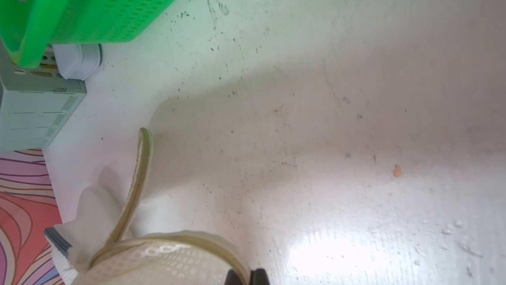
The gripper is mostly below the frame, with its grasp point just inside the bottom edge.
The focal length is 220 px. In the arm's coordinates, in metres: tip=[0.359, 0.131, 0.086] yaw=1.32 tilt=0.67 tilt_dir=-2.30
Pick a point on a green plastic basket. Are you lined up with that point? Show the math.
Green plastic basket: at (54, 4)
Going straight down, the gripper lands at: (315, 217)
Gap right in the image ~ -0.121 m
Gap up in the image ~ 0.125 m
Image right, in the arm's axes = (cos(yaw), sin(yaw)) = (cos(1.32), sin(1.32)) = (0.248, 0.969)
Image up, in the arm's axes = (-sin(yaw), cos(yaw)) = (-0.969, 0.248)
Move = gap right * image right + gap up * image up = -0.121 * (0.248, 0.969) + 0.125 * (-0.969, 0.248) = (-0.151, -0.086) m
Target = tip + move = (0.359, 0.131) + (-0.151, -0.086) = (0.208, 0.045) m
Length of the move = sqrt((-0.151)**2 + (-0.086)**2) = 0.174 m
Lined up (within 0.02 m)? 0.174 >= 0.02, so no
